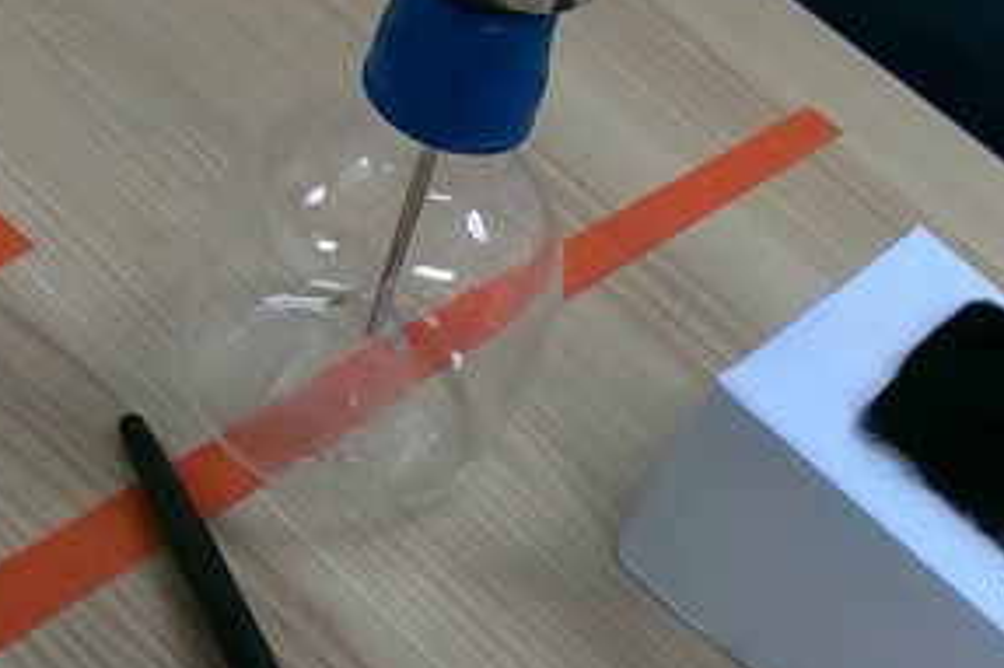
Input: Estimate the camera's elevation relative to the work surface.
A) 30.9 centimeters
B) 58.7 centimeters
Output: A
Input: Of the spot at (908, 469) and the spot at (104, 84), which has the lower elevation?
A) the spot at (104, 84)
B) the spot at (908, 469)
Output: A
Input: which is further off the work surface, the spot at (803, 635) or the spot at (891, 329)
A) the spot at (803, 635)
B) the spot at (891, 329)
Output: B
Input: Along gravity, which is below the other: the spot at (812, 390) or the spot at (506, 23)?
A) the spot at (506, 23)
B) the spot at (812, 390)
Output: B
